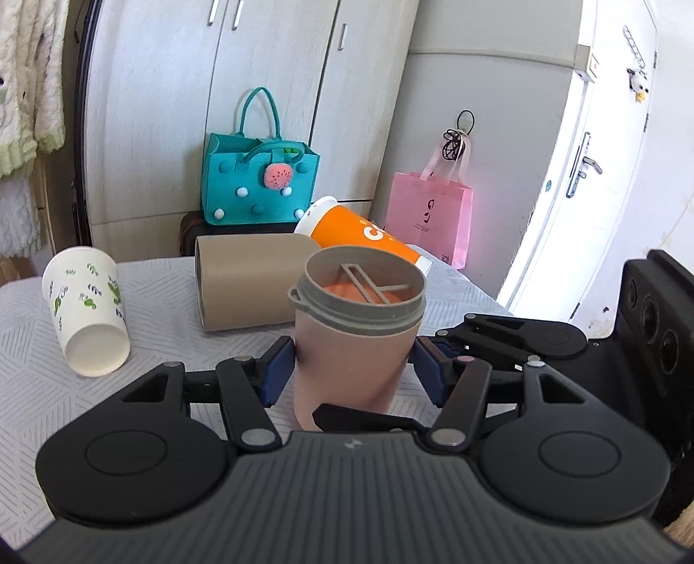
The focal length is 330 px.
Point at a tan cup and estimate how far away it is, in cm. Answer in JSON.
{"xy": [338, 353], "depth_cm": 13.6}
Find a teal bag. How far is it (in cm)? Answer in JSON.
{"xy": [254, 181], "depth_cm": 74.2}
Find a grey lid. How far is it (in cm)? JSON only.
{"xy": [377, 271], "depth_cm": 17.1}
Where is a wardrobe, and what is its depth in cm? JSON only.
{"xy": [169, 73], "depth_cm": 62.5}
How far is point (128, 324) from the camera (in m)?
0.219
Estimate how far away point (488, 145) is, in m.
0.855
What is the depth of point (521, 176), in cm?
78.2
